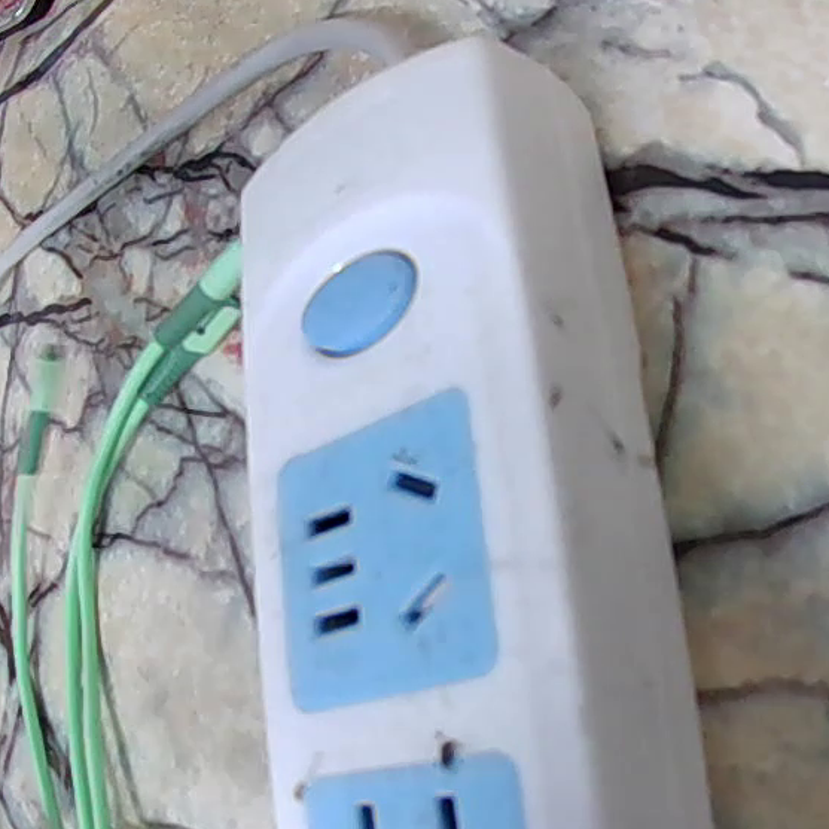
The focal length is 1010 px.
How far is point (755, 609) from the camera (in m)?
0.12
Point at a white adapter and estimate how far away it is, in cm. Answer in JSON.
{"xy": [481, 701], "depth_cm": 10.4}
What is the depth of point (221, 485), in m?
0.19
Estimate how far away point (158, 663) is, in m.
0.20
